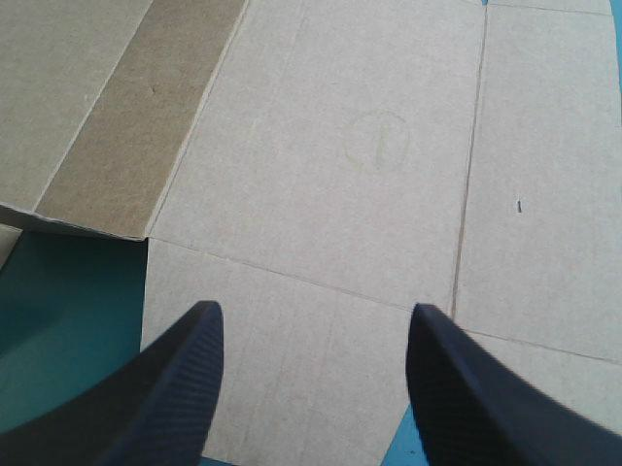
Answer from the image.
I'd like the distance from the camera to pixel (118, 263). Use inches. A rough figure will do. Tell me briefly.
12 inches or so.
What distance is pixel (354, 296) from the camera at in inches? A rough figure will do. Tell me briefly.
Approximately 11 inches.
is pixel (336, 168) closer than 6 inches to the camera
no
